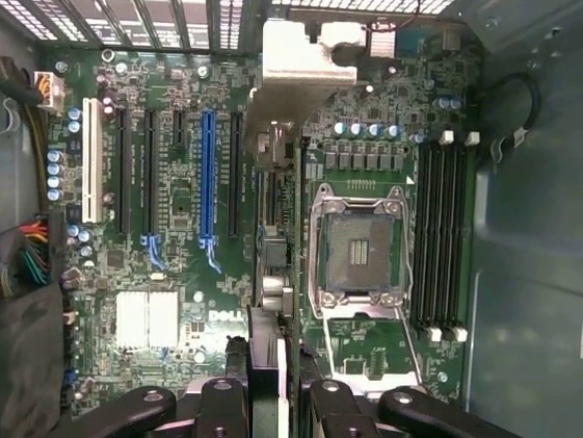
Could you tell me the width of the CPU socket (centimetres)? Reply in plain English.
That'd be about 7.8 cm.
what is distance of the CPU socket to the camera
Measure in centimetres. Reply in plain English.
Estimated at 31.2 cm.
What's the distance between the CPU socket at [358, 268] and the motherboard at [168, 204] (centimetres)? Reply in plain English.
approx 15.0 cm
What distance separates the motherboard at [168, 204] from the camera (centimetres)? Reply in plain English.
Approximately 30.1 cm.
